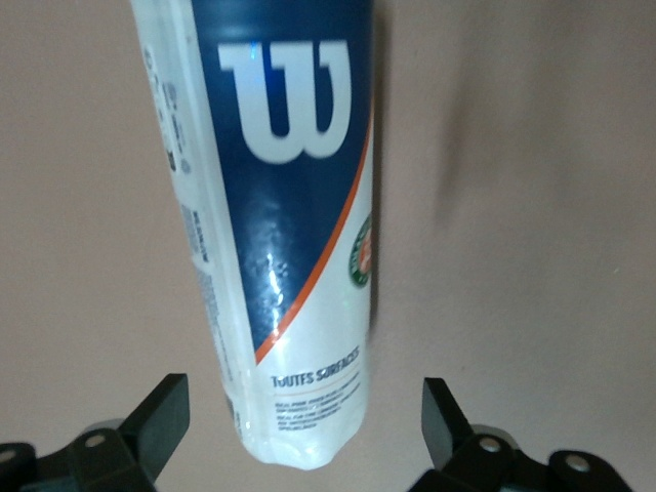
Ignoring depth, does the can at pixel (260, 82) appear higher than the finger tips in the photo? Yes.
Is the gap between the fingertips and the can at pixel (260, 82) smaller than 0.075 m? No.
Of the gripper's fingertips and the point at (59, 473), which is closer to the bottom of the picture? The point at (59, 473).
